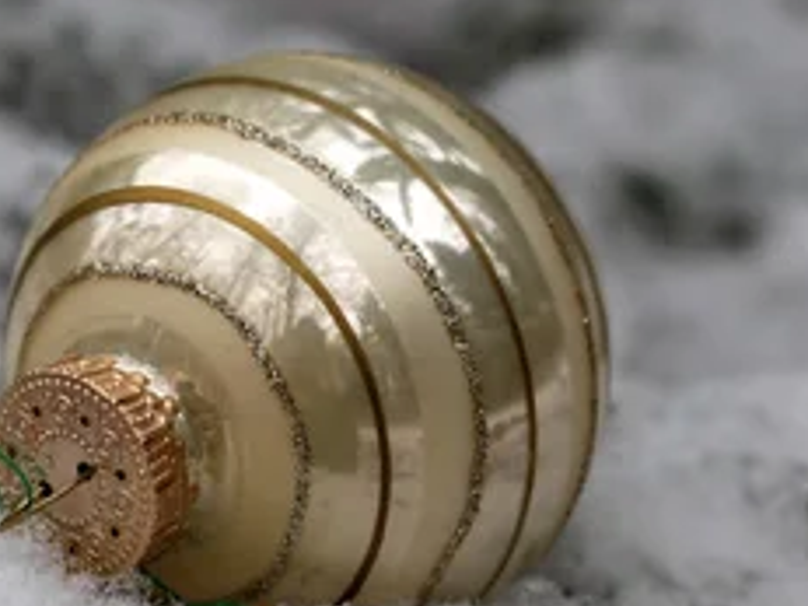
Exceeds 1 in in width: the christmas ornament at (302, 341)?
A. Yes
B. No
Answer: A
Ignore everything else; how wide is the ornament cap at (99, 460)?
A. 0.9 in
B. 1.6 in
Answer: A
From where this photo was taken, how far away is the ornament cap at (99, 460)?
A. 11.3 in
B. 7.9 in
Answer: A
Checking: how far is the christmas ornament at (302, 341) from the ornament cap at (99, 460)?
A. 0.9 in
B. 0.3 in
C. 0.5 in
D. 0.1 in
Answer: A
